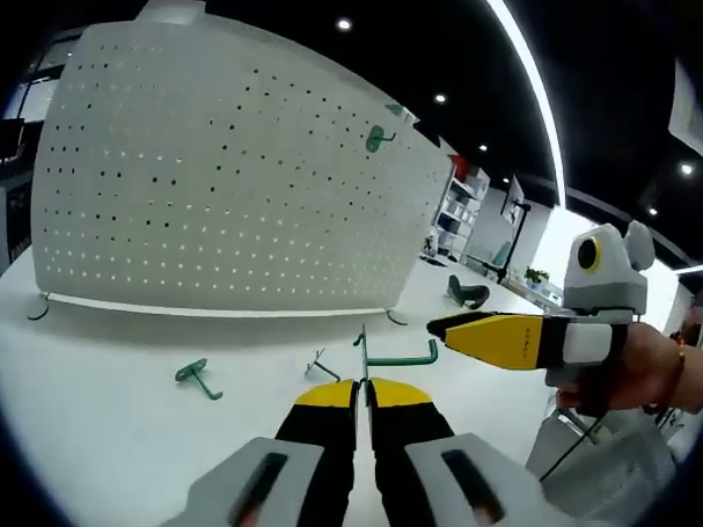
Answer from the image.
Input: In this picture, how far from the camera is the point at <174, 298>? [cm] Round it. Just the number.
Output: 27
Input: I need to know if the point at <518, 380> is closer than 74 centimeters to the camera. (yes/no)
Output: Yes
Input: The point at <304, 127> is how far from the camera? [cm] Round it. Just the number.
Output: 28
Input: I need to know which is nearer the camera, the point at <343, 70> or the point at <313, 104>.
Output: point at <313, 104>
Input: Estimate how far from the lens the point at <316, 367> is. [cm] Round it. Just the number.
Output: 30
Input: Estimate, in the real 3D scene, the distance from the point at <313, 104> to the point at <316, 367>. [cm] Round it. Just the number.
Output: 35
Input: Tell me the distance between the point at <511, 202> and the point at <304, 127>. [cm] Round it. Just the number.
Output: 199
